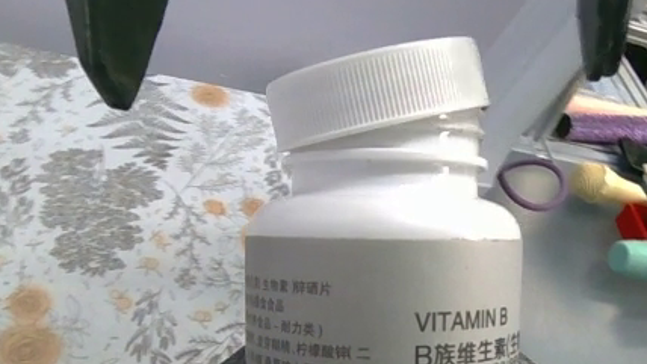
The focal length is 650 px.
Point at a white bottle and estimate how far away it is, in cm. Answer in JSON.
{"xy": [380, 251], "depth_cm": 9.6}
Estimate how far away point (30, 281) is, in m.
0.505
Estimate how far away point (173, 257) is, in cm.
56.5
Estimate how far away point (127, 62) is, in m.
0.122
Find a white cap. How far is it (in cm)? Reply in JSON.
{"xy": [380, 88], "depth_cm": 10.1}
